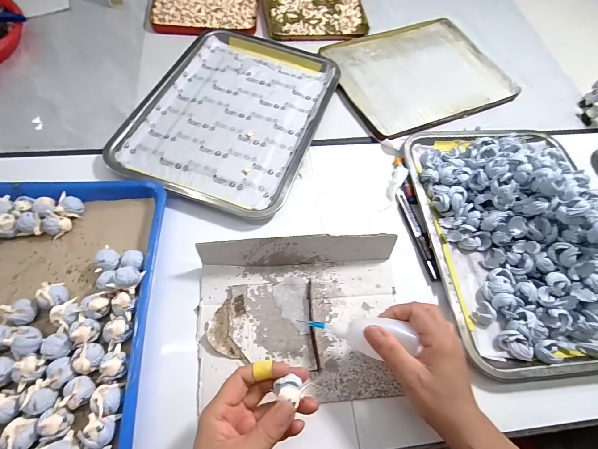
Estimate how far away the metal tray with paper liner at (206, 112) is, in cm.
47.5
